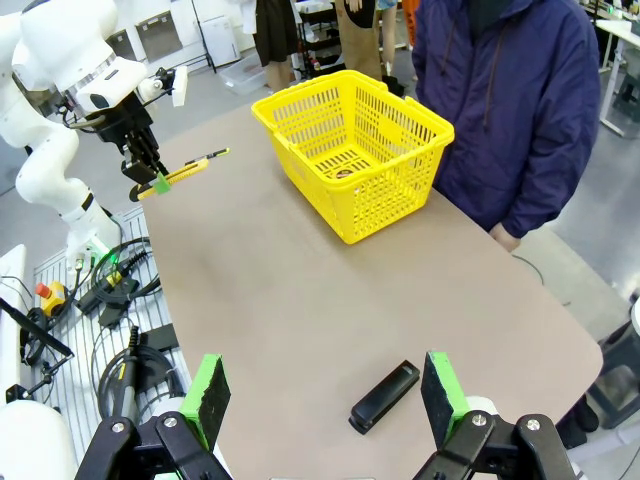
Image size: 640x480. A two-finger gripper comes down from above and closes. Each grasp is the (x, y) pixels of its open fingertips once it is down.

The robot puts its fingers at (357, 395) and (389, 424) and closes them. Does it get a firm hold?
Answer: Yes

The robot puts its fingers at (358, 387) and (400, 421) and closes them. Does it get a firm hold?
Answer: Yes

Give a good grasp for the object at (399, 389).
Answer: [[370, 386], [399, 412]]

